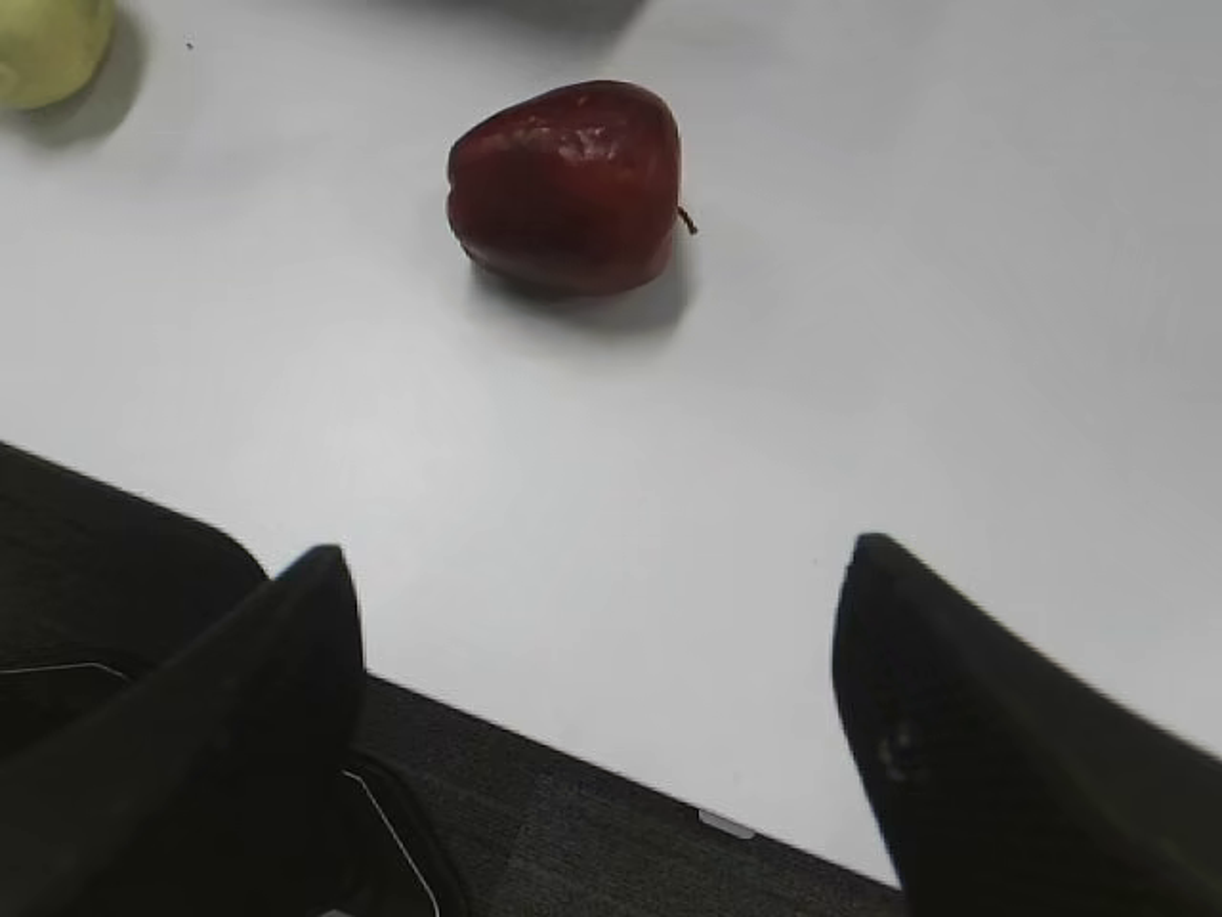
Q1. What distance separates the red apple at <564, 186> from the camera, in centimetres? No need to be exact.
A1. 29cm

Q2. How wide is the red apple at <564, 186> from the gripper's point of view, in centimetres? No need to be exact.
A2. 8cm

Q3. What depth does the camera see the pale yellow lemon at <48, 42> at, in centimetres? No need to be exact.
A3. 33cm

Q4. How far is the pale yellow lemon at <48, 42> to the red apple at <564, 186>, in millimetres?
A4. 191mm

